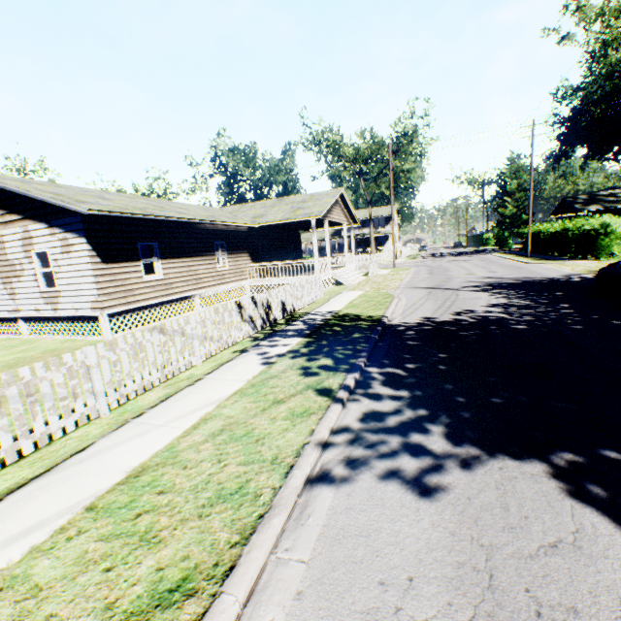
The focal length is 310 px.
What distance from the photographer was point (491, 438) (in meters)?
3.99

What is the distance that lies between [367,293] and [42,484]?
1447 centimetres

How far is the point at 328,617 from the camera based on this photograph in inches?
87.1

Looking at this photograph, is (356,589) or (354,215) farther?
(354,215)

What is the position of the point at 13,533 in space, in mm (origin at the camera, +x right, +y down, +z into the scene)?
(-2937, 2199, 3066)

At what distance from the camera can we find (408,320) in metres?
10.4

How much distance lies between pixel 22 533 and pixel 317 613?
2997mm

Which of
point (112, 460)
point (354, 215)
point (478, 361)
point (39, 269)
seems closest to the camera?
point (112, 460)

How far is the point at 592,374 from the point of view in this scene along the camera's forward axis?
545 centimetres

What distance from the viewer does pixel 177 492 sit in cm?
340

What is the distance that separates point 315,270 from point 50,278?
1593cm

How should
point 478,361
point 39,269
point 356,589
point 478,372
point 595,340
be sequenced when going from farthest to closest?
point 39,269
point 595,340
point 478,361
point 478,372
point 356,589

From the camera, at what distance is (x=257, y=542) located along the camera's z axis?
107 inches

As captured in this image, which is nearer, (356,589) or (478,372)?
(356,589)

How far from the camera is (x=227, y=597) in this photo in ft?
7.54

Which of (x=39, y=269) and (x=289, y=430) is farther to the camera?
(x=39, y=269)

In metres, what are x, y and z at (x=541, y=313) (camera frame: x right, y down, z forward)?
(7.20, 0.11, 9.66)

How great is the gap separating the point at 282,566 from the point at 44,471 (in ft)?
11.4

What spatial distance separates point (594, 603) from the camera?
84.4 inches

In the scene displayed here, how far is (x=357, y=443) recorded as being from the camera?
13.6 ft

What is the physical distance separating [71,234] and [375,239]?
56.1 m

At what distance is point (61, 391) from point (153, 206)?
12.7 meters

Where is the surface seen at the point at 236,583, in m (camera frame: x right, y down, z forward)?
(-0.57, 2.10, 2.39)
